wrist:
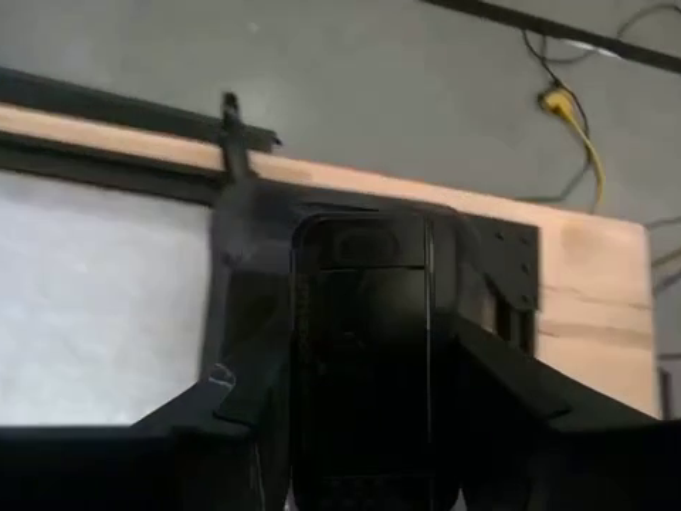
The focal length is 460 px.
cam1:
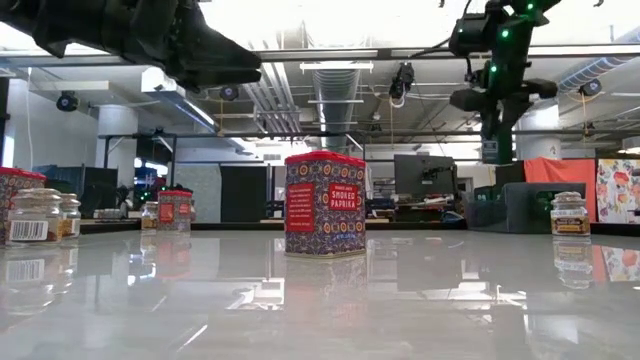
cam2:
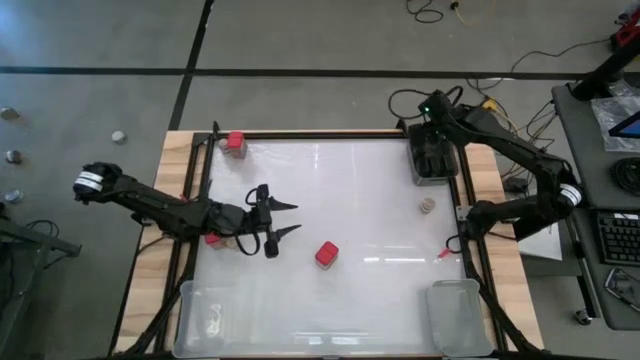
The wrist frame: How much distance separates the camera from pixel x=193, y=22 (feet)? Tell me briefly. Pixel x=193, y=22 appears at a camera distance of 4.4 ft.
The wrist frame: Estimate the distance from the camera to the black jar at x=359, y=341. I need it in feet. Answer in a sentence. From the lens, the black jar at x=359, y=341 is about 0.3 ft away.
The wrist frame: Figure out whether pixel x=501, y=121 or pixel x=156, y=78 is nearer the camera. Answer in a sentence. Between pixel x=156, y=78 and pixel x=501, y=121, the one that comes first in depth is pixel x=156, y=78.
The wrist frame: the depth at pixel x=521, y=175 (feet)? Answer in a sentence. The distance from the camera to pixel x=521, y=175 comes out to 4.9 ft.
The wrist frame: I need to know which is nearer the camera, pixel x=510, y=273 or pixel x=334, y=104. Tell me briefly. Depth-wise, of pixel x=510, y=273 and pixel x=334, y=104, the nearer is pixel x=510, y=273.
